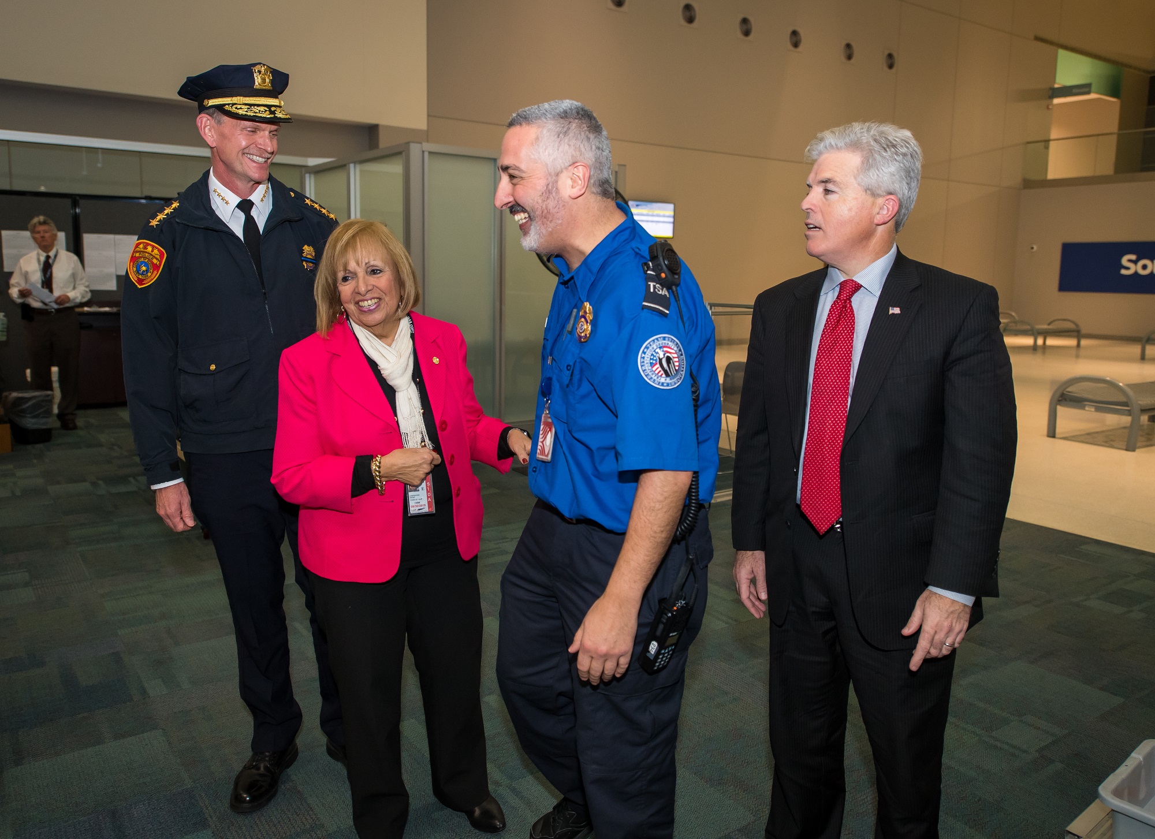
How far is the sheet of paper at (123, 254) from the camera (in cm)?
839.8
